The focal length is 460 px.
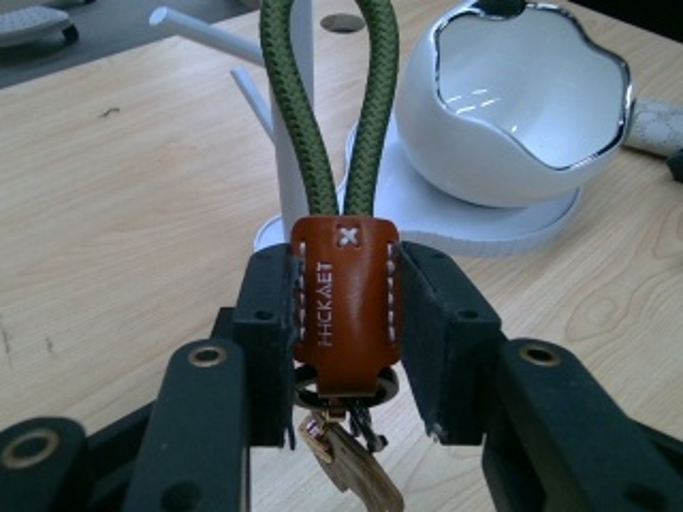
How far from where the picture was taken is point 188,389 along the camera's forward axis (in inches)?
2.42

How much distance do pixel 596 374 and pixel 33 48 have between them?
1.955 meters

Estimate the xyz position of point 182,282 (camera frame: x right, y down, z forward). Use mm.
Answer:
(-98, 16, 276)

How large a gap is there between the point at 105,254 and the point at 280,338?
25.6 centimetres

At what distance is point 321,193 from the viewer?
98 mm

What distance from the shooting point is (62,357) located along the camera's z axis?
240mm

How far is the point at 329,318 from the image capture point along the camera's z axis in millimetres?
92

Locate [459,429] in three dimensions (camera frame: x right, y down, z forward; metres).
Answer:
(0.020, 0.030, 0.082)

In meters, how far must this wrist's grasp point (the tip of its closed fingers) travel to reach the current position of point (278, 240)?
0.180

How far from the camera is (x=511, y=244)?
302 millimetres

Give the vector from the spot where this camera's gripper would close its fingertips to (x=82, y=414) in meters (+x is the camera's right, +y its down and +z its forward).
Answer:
(-0.129, 0.073, 0.107)

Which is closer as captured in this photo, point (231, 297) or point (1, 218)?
point (231, 297)

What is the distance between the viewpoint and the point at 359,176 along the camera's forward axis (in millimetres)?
100

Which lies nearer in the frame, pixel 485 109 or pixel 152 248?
pixel 152 248

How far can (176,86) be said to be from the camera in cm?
41.8

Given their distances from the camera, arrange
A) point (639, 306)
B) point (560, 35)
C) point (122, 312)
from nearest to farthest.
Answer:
point (122, 312) < point (639, 306) < point (560, 35)

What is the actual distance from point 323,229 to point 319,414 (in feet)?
0.128

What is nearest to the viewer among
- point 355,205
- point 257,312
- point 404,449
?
point 257,312

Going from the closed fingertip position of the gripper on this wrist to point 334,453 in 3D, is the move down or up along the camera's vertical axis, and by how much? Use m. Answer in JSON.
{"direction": "down", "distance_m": 0.035}

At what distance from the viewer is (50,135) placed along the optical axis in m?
0.364

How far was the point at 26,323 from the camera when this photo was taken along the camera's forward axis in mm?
251

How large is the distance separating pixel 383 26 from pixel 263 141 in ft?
0.917

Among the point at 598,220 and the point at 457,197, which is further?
the point at 598,220

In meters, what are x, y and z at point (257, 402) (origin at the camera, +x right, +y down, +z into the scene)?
(-0.014, 0.024, 0.075)

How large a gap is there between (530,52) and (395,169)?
0.117 metres

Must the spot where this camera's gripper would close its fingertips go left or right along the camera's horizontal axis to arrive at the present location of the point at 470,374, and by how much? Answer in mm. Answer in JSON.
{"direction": "right", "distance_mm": 22}
